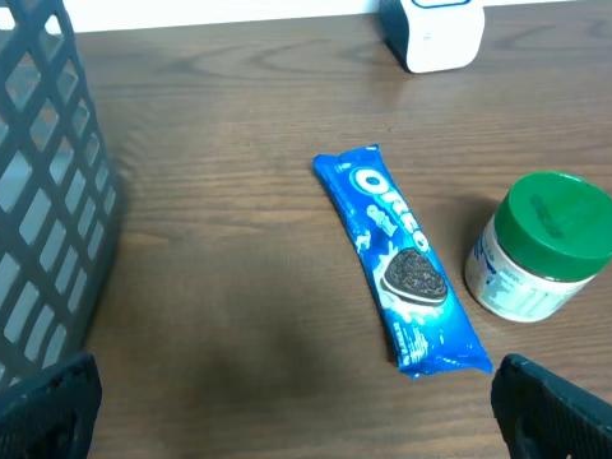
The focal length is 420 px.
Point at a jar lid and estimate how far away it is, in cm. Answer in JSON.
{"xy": [561, 222], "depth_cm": 23.3}
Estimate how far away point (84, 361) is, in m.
0.095
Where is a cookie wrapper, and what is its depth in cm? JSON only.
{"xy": [436, 343], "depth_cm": 25.2}
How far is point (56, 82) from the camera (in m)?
0.211
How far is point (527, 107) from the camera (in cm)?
43.3
